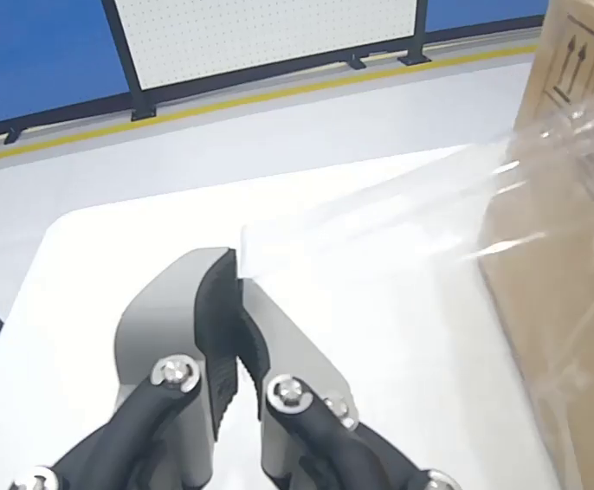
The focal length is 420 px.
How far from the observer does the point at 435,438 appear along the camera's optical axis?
0.21 m

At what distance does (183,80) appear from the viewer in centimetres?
212.7

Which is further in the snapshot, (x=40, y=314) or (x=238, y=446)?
(x=40, y=314)

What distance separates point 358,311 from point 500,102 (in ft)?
6.30

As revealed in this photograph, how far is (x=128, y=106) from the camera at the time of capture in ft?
6.95

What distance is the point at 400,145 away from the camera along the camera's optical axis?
1684 mm

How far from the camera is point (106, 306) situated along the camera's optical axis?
288mm

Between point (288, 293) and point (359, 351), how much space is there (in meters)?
0.07

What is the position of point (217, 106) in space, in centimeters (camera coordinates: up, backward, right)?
(70.9, -213.7, -40.2)

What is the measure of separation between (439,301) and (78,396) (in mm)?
237

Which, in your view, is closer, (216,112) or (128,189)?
(128,189)

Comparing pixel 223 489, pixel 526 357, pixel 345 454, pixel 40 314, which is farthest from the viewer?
pixel 40 314

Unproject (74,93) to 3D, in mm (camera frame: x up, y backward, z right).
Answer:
(778, -1993, -1116)

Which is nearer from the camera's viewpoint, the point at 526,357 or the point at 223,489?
the point at 223,489

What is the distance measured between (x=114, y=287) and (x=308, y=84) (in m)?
2.11

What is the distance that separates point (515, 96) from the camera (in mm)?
1937

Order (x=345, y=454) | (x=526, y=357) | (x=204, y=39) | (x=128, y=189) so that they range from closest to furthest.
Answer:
(x=345, y=454), (x=526, y=357), (x=128, y=189), (x=204, y=39)

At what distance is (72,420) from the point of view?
0.22 metres

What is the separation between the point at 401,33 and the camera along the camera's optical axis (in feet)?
7.61

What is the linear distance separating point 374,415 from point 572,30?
19.4 cm

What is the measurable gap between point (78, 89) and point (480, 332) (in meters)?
2.27

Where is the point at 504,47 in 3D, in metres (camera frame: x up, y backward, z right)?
(1.038, -2.404, 1.080)

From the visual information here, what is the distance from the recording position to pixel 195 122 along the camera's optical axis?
200.5cm
